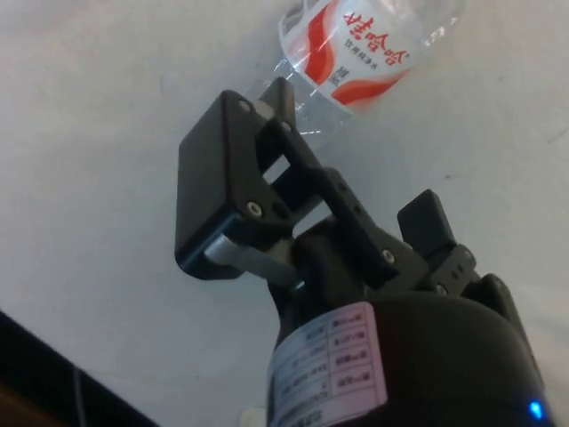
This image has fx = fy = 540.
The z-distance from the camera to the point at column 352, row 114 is 11.4 in.
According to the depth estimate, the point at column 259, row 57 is 13.1 in from the camera.
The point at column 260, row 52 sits 13.0 in from the camera.
